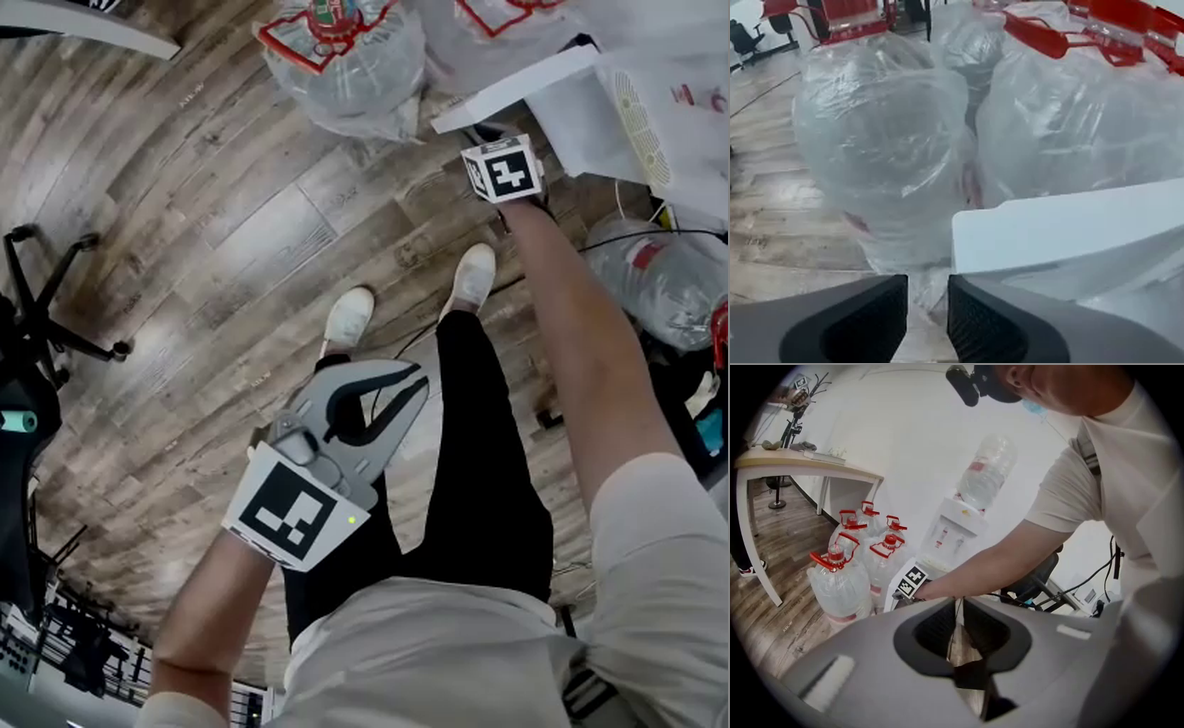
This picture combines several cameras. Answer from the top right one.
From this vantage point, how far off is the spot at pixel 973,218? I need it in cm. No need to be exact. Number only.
12
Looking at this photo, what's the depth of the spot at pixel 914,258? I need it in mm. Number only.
405
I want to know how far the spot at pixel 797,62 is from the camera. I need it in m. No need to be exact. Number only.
1.78
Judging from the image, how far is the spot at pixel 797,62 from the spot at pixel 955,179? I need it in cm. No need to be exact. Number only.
277
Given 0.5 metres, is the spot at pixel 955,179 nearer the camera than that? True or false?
true
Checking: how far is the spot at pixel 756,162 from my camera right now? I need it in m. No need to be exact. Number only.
0.72
